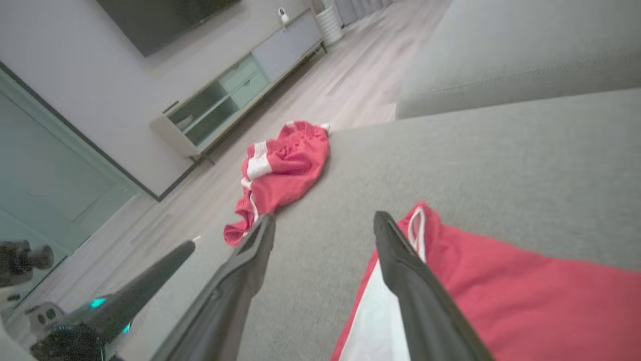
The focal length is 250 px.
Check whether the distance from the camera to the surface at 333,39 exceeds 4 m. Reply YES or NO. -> NO
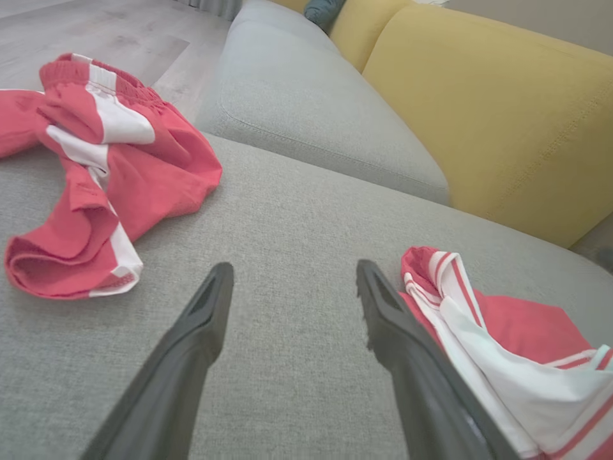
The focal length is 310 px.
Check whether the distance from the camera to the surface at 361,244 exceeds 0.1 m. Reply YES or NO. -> YES
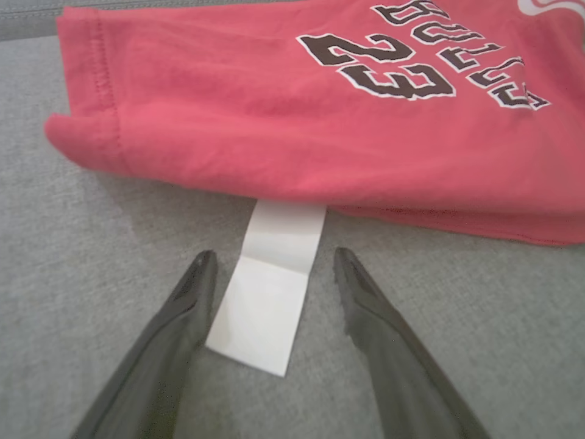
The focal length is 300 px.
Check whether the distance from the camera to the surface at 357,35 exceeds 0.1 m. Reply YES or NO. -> YES
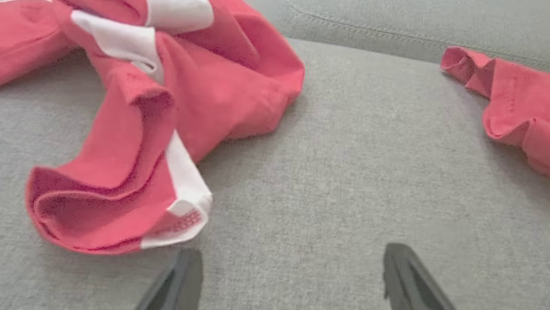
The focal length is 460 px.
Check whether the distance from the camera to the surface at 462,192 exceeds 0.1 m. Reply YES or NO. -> YES
